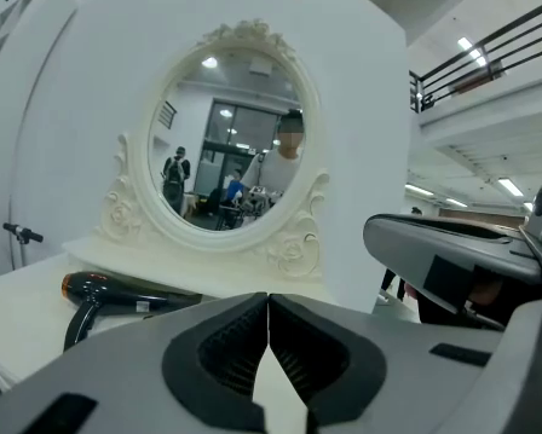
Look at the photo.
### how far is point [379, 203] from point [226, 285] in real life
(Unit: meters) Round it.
Around 0.53 m.

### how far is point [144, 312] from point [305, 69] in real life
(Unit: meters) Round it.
Around 0.75 m.

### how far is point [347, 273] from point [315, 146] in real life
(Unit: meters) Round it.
Around 0.41 m.

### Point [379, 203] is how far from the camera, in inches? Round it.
22 in or so.

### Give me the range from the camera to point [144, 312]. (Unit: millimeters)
Roughly 316 mm.

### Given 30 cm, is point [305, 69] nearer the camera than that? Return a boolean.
False

